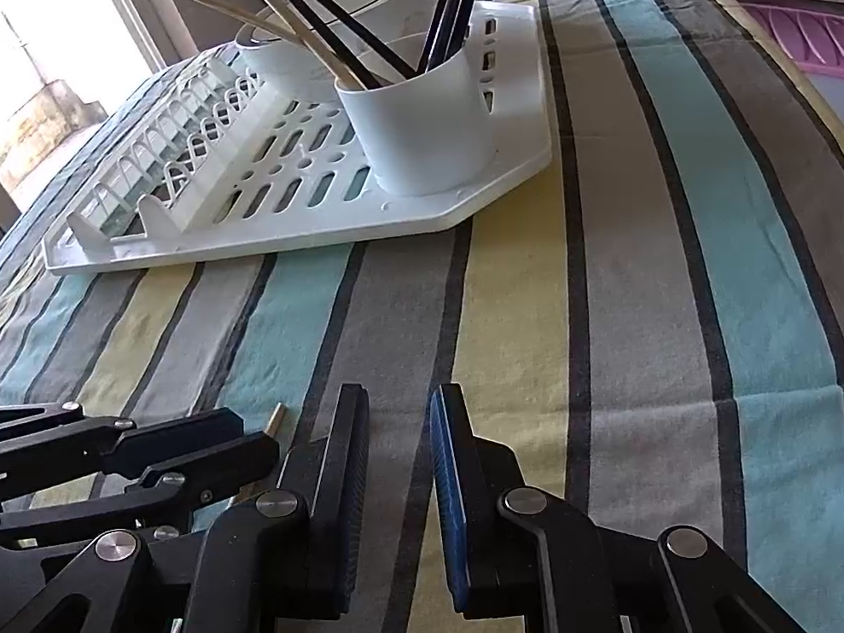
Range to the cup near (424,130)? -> 0.231 m.
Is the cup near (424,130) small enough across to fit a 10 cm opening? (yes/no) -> Yes.
